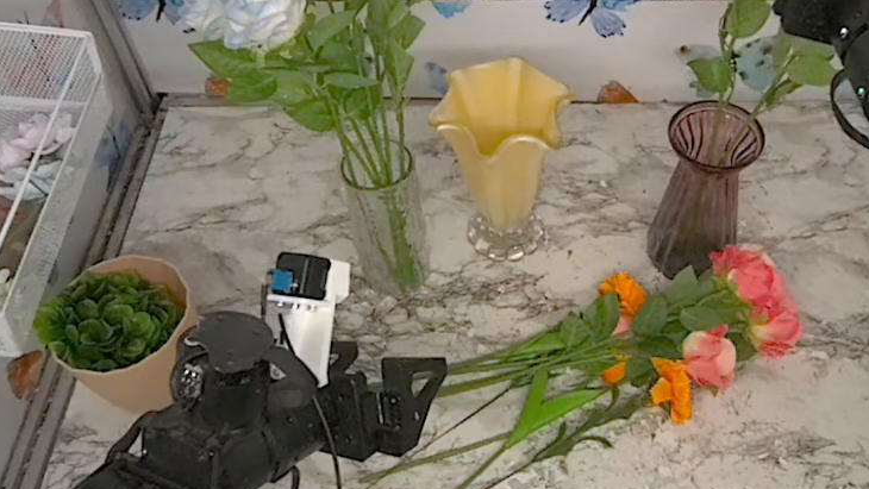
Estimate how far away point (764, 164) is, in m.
1.167
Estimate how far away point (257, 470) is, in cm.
57.8
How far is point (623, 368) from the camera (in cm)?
94.8
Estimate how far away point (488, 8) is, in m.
1.157
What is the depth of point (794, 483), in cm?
89.9
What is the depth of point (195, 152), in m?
1.182
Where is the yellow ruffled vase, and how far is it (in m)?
(502, 117), 0.989 m
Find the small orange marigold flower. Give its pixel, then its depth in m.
(629, 289), 0.999 m
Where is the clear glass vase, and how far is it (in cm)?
(377, 175), 94.6 cm
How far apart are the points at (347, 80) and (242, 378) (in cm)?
36.9
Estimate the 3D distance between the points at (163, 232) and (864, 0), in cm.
85.6
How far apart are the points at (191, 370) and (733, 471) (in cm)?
59.4
